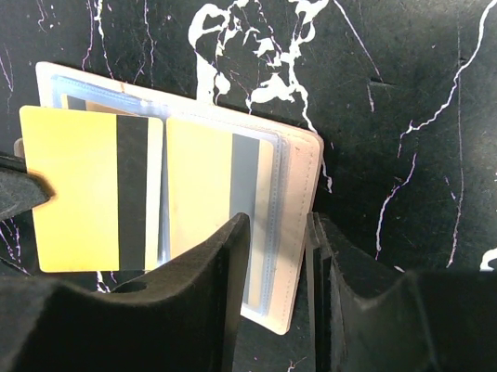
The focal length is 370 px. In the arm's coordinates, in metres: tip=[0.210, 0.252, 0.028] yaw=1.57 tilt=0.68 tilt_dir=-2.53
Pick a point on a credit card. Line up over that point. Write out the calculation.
Credit card: pixel (83, 188)
Where the gripper would land: (284, 212)
Gap right in the picture ≈ -0.089 m
Gap up in the picture ≈ 0.005 m
Picture right, in the arm's axes = (cos(yaw), sin(yaw)) = (cos(1.57), sin(1.57)) = (0.001, 1.000)
Picture up, in the arm's axes = (-sin(yaw), cos(yaw)) = (-1.000, 0.001)
Move = gap right * picture right + gap up * picture up = -0.089 * (0.001, 1.000) + 0.005 * (-1.000, 0.001) = (-0.005, -0.089) m
Goal = tip + move = (0.210, 0.252) + (-0.005, -0.089) = (0.205, 0.163) m
Length of the move = sqrt((-0.005)^2 + (-0.089)^2) = 0.089 m
Lined up already (within 0.02 m)? 0.089 >= 0.02, so no
